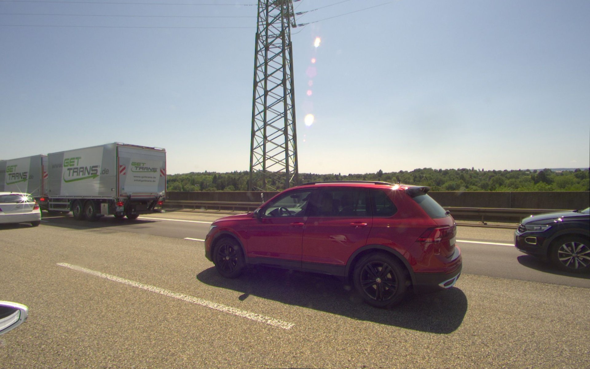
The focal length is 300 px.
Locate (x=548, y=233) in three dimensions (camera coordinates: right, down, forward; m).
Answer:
(4.83, 0.79, 5.75)

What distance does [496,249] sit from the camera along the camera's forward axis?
7955mm

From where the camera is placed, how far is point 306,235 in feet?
14.5

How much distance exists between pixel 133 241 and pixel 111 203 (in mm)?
6659

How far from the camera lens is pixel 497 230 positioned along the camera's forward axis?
11.8m

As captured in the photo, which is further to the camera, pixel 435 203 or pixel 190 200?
pixel 190 200

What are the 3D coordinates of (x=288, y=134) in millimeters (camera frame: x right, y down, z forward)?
(-1040, -8340, 46759)

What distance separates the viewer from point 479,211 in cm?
1286

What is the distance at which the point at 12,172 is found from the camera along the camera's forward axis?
68.3 ft

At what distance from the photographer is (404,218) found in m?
3.88

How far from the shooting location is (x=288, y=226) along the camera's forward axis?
15.2 feet

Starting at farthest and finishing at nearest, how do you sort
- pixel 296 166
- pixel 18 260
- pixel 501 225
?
pixel 296 166
pixel 501 225
pixel 18 260

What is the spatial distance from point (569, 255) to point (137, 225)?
14.6 m

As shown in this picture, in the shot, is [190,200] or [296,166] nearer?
[190,200]

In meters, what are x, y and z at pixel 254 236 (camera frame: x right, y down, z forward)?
(-0.66, 0.73, 4.93)

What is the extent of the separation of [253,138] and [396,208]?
149 feet

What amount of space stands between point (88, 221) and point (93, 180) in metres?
1.97

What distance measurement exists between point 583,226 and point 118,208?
15969mm

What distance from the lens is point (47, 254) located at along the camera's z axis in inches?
287

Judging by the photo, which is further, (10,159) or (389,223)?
(10,159)

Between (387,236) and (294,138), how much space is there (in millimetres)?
49042

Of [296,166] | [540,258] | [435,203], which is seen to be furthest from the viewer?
[296,166]

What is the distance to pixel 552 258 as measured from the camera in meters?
5.88
